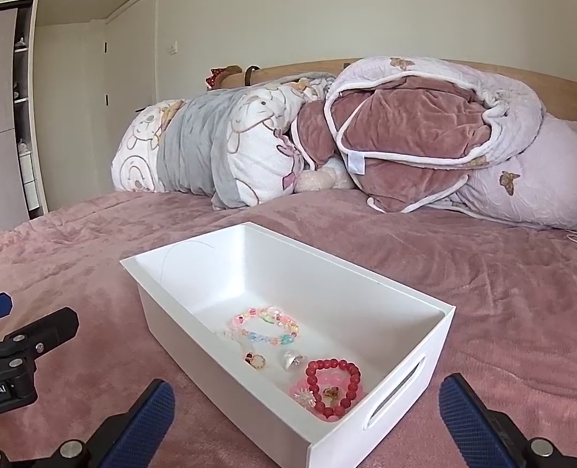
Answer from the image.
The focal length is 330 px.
Operator: Out of the point at (547, 264) and the white bin @ (361, 454), which one is the farther away?
Robot: the point at (547, 264)
Operator: From the camera, how far is the pink bedspread @ (549, 303)? In millimeters, please.
Robot: 380mm
Operator: What's the distance to the point at (259, 145) from the camera position? In millimeters, please.
Robot: 796mm
Operator: Work out how far the point at (415, 43) is from the camera's viewpoint. In millimeters, please.
Robot: 1159mm
Operator: What distance separates the point at (249, 27) from the camera? In millimeters, please.
Robot: 1573mm
Operator: Camera distance of the point at (86, 124)? In millimeters, please.
Robot: 2460mm
Operator: Distance from the pink bedspread @ (549, 303) to the white bin @ (361, 454)? In millimeters, please.
Robot: 401mm
